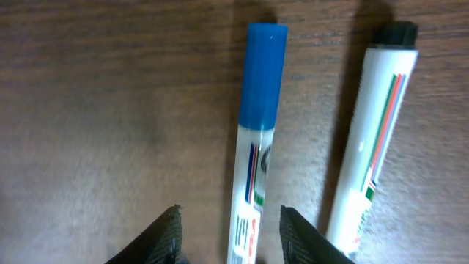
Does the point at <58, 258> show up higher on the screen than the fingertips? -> No.
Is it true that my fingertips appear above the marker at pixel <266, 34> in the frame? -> No.
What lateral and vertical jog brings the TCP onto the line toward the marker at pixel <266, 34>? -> The offset is 0.012 m right and 0.068 m up.
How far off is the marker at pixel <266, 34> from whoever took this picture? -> The marker at pixel <266, 34> sits about 0.082 m away.
